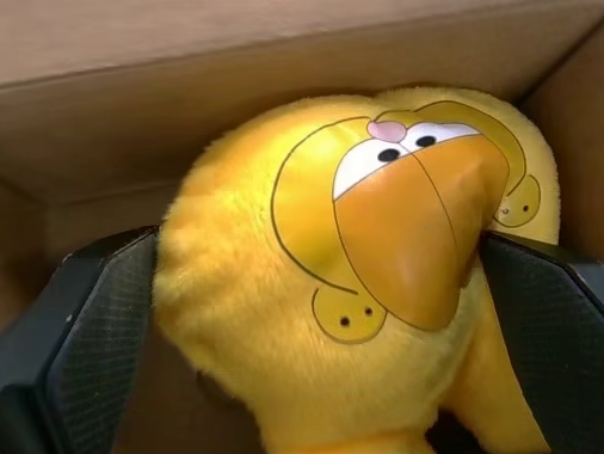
1. Need the closer of pixel x=42, y=220 and pixel x=381, y=387 to the camera.
pixel x=381, y=387
2. Can you tell how far pixel x=270, y=44 is from the camera? Use cm.
8.7
3. Could you estimate how far pixel x=495, y=435 is from the camera? Use cm.
10.6
4. Please tell me the depth of pixel x=370, y=339 as seen from the camera. Use cm.
8.8
5. From where this photo was taken, how far away is pixel x=490, y=326? Use cm.
10.1
6. what is distance between pixel x=370, y=339 and pixel x=490, y=326
Use cm.
3.0
7. I'd like the distance from the camera to pixel x=388, y=11. Use cm.
8.9
